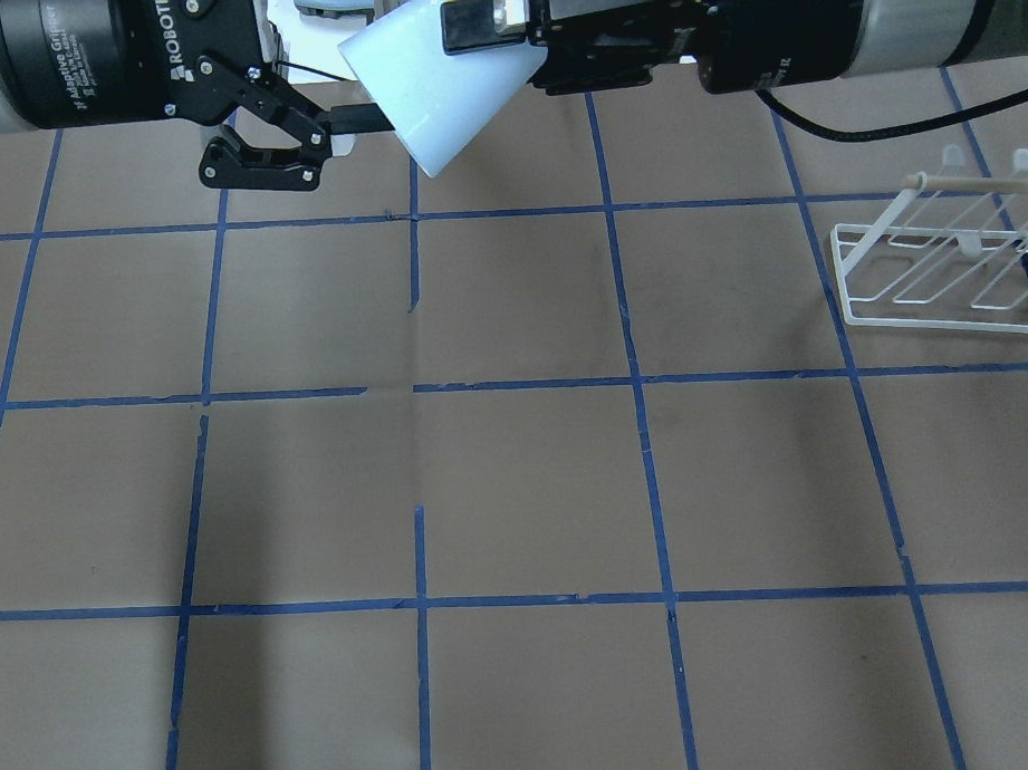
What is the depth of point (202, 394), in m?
0.90
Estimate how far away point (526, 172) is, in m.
1.00
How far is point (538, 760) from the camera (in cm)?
71.8
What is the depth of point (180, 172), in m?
1.03
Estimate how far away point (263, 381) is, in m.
0.90
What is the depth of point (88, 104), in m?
0.34
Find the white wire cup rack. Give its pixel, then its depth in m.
(990, 263), 0.890 m
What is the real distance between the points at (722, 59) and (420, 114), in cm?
13.8
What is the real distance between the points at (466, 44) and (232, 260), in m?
0.66
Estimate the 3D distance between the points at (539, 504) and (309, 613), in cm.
26.3
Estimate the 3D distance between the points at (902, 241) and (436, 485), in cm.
62.2
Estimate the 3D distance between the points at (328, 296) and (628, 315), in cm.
35.5
